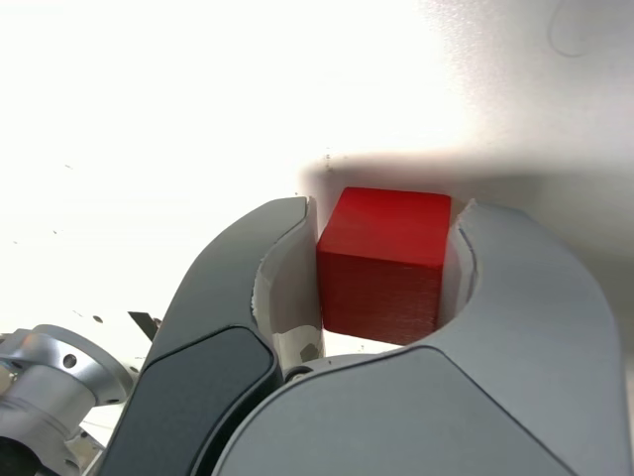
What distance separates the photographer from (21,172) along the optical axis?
21.3cm

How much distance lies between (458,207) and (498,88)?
0.043 m

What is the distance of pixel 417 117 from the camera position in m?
0.128

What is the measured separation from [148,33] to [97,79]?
3.7cm

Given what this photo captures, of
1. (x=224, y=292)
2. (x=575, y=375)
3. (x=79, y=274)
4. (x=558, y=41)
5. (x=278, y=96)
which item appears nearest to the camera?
(x=575, y=375)

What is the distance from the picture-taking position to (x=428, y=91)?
12.2cm

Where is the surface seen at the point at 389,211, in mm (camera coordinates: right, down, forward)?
(26, -9, 131)

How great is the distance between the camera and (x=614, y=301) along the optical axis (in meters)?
0.148

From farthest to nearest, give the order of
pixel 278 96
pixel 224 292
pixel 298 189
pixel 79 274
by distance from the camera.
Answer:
1. pixel 79 274
2. pixel 298 189
3. pixel 278 96
4. pixel 224 292

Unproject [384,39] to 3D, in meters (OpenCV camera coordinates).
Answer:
(0.021, -0.060, 0.116)

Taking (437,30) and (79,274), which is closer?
(437,30)

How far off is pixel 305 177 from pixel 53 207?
16.4 cm

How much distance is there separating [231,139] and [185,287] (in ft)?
0.284

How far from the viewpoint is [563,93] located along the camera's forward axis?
11.1cm

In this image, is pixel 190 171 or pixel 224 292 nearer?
pixel 224 292

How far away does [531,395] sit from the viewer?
2.15 inches

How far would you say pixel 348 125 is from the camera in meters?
0.137

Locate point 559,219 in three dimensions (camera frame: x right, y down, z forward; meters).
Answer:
(0.086, -0.007, 0.134)

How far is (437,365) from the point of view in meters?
0.060

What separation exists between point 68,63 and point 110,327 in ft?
0.681

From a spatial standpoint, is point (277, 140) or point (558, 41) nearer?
point (558, 41)

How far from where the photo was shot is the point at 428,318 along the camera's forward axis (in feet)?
0.379

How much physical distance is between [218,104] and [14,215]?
183mm
